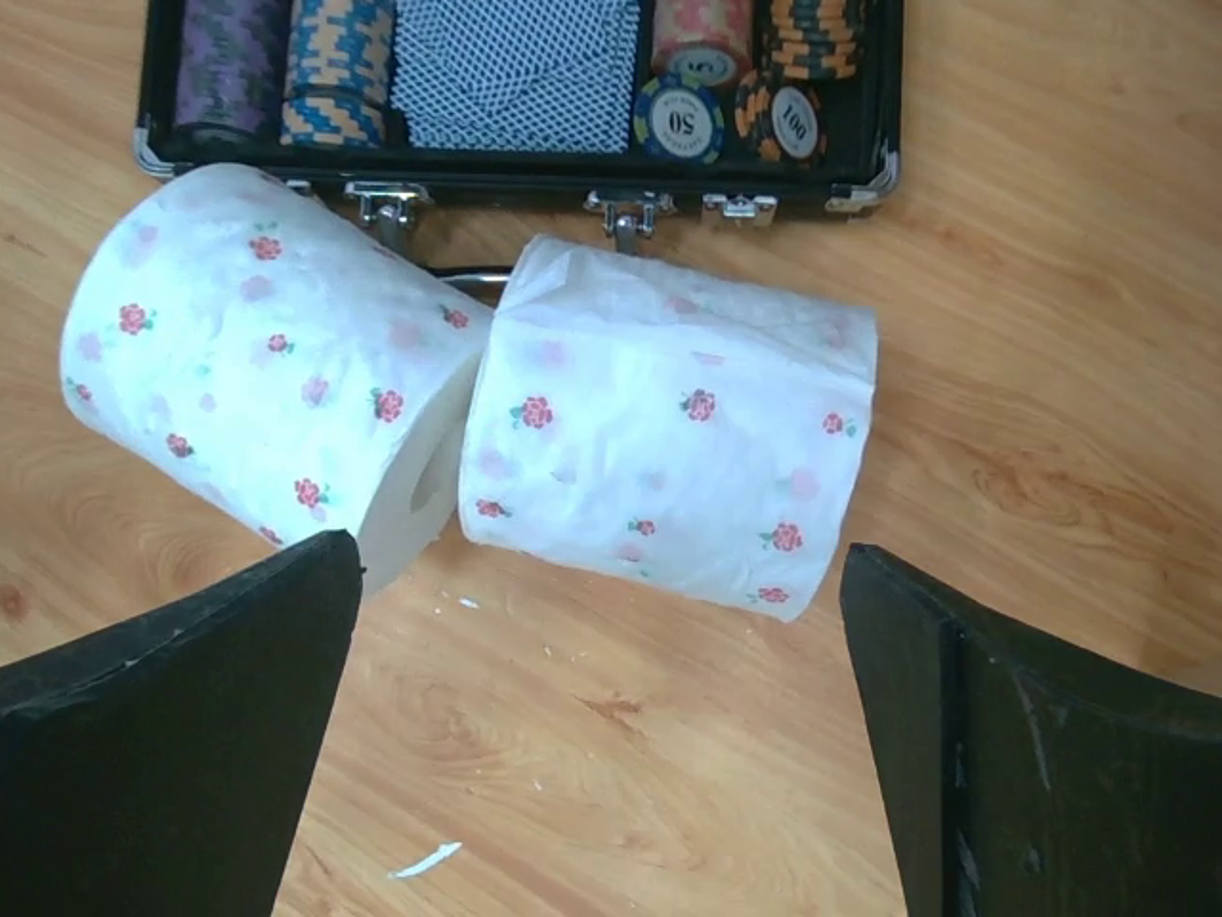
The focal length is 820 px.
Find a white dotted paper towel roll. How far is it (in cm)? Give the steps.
Position in the image: (669, 430)
Edge pixels: (480, 378), (858, 473)
Span in pixels = √((858 - 480)² + (473 - 378)²) = 390 px
Real span ≈ 11.3 cm
Distance from the camera = focal length · real span / span in pixels = 820 · 11.3 / 390 = 23.8 cm
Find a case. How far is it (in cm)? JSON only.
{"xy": [634, 190], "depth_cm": 31.3}
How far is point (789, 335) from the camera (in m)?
0.24
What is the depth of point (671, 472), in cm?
23.8
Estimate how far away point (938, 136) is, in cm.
34.6
